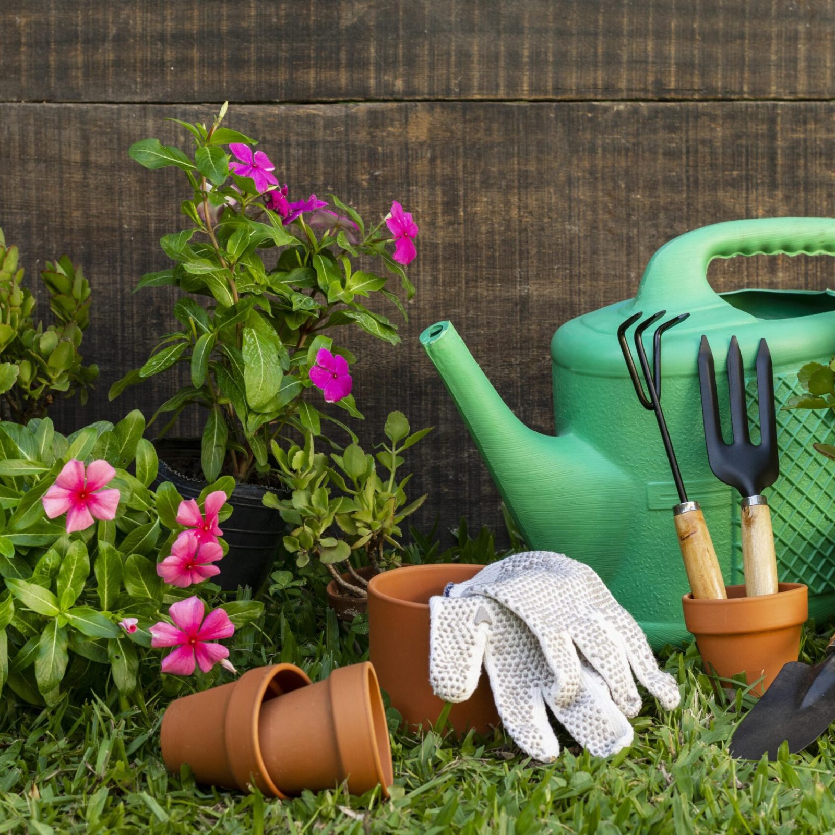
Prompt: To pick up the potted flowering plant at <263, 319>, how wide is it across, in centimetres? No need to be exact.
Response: 25

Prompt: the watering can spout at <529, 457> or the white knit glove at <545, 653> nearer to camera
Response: white knit glove

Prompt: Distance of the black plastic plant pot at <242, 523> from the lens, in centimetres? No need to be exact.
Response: 136

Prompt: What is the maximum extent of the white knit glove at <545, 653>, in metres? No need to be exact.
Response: 0.21

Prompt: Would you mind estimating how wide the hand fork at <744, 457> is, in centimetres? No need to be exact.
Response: 6

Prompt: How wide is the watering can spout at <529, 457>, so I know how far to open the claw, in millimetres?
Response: 82

